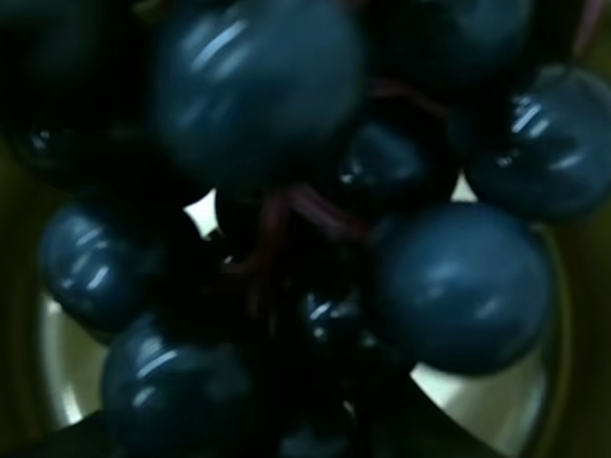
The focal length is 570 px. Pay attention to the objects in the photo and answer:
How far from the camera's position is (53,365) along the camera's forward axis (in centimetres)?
14.6

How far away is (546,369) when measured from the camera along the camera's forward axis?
13.0cm

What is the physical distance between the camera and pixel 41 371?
146 millimetres

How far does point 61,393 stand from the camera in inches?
5.73

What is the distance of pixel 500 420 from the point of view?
13.3 centimetres

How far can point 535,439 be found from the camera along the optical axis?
130 millimetres

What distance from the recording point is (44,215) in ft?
0.475

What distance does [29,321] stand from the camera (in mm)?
146

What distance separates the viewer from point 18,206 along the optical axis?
14.4 cm
